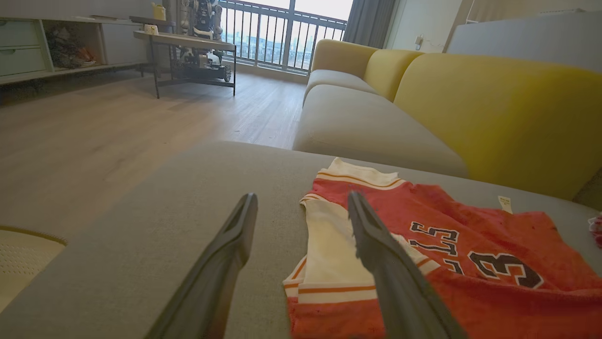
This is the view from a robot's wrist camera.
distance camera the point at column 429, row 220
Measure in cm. 33.4
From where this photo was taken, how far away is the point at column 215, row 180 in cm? 36.4
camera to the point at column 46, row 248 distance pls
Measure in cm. 45.9
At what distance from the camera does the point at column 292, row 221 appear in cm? 30.1
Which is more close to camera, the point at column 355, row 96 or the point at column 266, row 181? point at column 266, row 181
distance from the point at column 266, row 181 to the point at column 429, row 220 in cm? 25.4
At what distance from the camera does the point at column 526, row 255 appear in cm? 29.0
